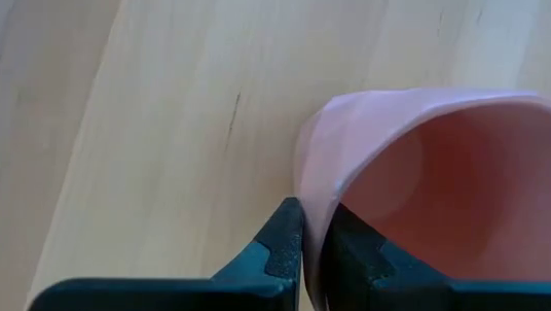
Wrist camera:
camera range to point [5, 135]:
165mm.
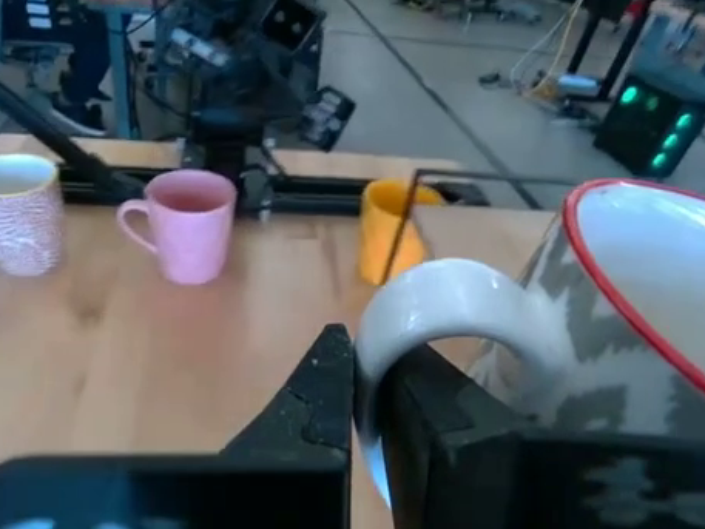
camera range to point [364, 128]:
2977mm.
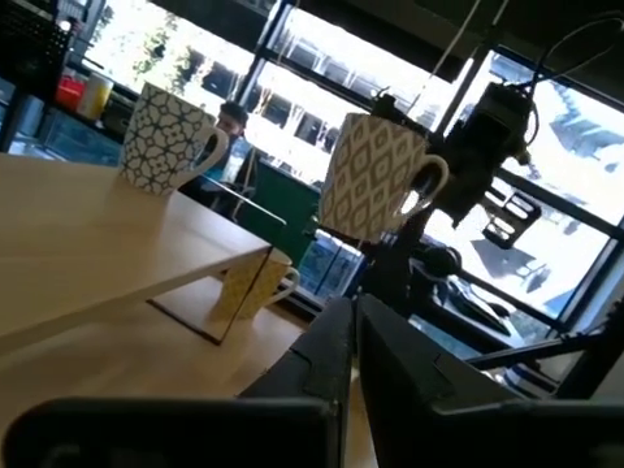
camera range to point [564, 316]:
3099mm.
